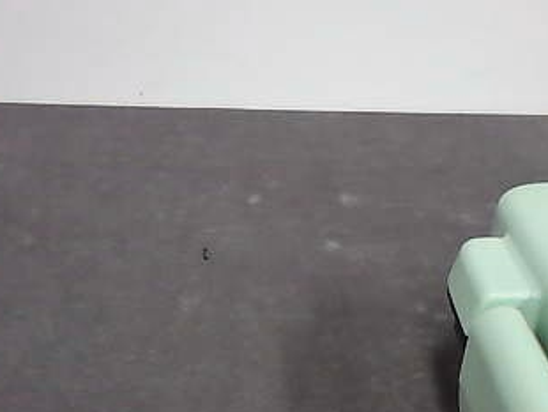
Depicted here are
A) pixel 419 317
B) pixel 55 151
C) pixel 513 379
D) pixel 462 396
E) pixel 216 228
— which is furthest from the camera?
pixel 55 151

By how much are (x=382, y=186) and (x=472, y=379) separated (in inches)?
11.60

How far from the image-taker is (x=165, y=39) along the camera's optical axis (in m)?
0.699

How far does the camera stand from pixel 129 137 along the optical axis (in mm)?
649

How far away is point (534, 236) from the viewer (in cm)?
30.5

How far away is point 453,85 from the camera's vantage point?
2.374 ft

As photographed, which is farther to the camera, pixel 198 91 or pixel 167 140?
pixel 198 91

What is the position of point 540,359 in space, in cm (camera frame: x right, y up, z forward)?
(8.7, -5.0, 25.4)

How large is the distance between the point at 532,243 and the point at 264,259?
0.197m

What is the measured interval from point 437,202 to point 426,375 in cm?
20.5

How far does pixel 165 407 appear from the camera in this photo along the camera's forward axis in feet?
1.127

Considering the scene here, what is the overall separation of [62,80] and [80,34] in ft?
0.140

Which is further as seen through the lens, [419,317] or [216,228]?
[216,228]

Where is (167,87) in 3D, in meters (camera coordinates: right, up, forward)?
(-0.091, 0.101, 0.716)

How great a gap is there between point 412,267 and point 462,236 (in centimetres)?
5.7

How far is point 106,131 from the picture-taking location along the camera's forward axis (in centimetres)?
66.1

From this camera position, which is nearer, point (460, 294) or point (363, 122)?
point (460, 294)

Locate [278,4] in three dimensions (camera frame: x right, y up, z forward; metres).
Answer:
(0.005, 0.168, 0.688)

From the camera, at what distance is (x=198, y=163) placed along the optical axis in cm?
60.0

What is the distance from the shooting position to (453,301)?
12.34 inches

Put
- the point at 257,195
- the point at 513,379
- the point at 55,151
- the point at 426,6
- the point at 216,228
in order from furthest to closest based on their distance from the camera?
1. the point at 426,6
2. the point at 55,151
3. the point at 257,195
4. the point at 216,228
5. the point at 513,379

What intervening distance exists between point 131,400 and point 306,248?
166mm

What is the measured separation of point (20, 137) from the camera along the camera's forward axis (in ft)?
2.109
